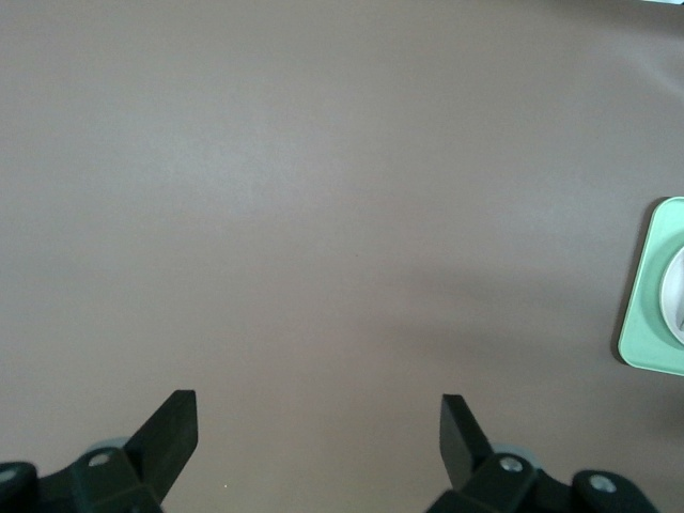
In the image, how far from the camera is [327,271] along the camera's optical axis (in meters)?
0.646

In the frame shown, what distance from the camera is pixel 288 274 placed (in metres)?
0.649

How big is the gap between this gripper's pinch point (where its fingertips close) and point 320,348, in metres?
0.502

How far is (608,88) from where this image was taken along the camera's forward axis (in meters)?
0.606

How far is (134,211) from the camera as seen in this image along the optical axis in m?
0.645

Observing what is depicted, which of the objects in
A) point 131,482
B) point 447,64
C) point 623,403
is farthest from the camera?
point 623,403

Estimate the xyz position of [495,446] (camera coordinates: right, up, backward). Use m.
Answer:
(0.244, -0.301, -0.668)

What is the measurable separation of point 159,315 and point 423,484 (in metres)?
0.511

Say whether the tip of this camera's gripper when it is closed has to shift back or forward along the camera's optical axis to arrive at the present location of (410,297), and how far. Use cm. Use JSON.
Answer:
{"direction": "forward", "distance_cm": 48.2}

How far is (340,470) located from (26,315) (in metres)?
0.572

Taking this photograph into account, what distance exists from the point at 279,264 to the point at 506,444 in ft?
1.530

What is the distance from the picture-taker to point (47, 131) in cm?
63.5

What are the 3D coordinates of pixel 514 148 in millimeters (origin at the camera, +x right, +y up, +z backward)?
(254, 170, -619)

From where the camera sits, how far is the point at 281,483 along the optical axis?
0.686 metres

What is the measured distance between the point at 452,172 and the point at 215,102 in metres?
0.374

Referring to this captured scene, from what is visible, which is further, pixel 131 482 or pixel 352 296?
pixel 352 296

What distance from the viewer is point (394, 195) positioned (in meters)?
0.631

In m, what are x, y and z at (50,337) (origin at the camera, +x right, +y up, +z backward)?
(-0.481, -0.124, -0.670)

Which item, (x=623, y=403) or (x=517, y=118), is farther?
(x=623, y=403)

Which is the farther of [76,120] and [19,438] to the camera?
[19,438]

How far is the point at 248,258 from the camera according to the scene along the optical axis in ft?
2.124

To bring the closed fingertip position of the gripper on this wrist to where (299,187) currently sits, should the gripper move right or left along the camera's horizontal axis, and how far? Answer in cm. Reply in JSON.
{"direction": "left", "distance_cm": 5.9}

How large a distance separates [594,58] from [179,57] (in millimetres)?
617

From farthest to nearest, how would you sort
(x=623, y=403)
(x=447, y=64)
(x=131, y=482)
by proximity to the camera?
(x=623, y=403) → (x=447, y=64) → (x=131, y=482)

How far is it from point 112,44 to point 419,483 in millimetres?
842

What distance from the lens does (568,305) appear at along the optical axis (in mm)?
641

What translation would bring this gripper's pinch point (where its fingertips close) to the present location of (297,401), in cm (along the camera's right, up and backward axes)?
(-6.7, -16.5, -50.6)
